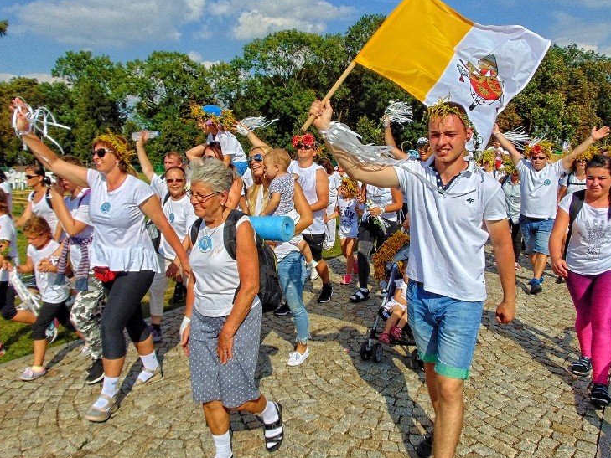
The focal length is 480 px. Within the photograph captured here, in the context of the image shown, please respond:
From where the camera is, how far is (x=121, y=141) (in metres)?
4.06

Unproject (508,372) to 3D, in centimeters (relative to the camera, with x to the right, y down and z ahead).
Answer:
(206, 145, 489)

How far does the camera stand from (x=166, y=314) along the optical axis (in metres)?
6.52

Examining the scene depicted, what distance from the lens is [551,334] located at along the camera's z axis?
6.00 meters

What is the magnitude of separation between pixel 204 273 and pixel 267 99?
47427 millimetres

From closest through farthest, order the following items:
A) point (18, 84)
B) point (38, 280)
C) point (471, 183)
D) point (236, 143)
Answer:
point (471, 183) → point (38, 280) → point (236, 143) → point (18, 84)

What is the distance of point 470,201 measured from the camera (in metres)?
2.88

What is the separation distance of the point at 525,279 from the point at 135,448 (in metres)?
7.32

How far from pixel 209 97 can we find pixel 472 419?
52855mm

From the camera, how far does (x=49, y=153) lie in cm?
384

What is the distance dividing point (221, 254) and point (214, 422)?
1.12 meters

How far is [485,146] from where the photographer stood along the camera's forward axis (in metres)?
3.60

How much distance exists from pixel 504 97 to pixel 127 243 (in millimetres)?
3277

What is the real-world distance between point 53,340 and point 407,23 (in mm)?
5032

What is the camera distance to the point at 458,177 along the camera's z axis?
2916mm

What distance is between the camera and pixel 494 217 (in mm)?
2940

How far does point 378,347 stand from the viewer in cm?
496

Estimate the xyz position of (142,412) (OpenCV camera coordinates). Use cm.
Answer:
(-138, 155, 399)

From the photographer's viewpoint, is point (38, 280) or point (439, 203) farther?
point (38, 280)

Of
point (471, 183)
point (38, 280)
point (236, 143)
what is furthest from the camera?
point (236, 143)

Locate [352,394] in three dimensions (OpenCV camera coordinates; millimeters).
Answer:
(422, 1495, 4310)

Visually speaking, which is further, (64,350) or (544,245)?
(544,245)

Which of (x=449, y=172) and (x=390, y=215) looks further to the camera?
(x=390, y=215)
